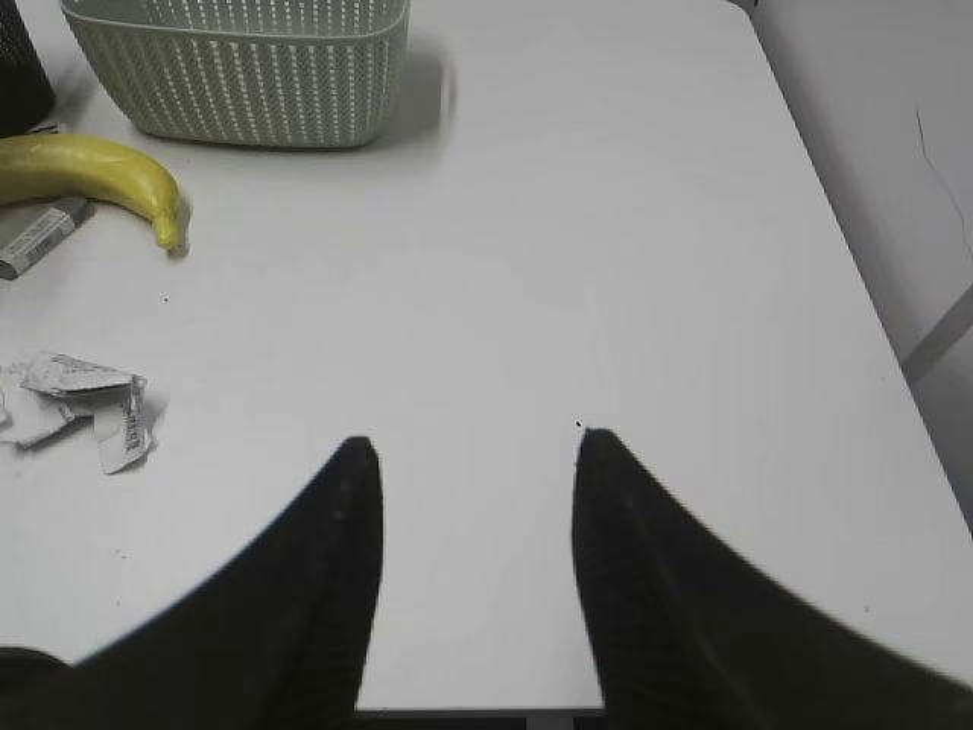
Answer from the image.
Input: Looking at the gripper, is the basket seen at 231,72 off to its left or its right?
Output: It's left for the basket seen at 231,72.
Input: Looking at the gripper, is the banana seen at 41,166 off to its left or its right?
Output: It's left for the banana seen at 41,166.
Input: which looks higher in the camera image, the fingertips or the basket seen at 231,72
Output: In the camera image, the basket seen at 231,72 appears higher than the fingertips.
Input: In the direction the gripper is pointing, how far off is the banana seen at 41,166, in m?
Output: 0.358 m or so.
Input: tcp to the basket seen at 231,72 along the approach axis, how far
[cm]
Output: The basket seen at 231,72: 38.0 cm.
